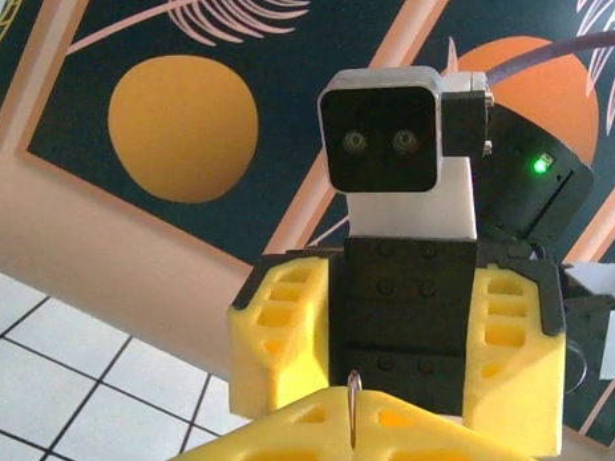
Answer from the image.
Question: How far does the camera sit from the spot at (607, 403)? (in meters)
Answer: It's about 0.739 meters away.

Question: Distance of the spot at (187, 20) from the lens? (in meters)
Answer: Maybe 0.602 meters.

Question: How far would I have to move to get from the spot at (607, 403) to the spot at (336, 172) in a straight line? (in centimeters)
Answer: Estimated: 74.4 centimeters.

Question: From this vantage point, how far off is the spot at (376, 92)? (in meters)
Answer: 0.178 meters or so.

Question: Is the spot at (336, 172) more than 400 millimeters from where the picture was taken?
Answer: no

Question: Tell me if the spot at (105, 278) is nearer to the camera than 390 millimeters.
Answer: no

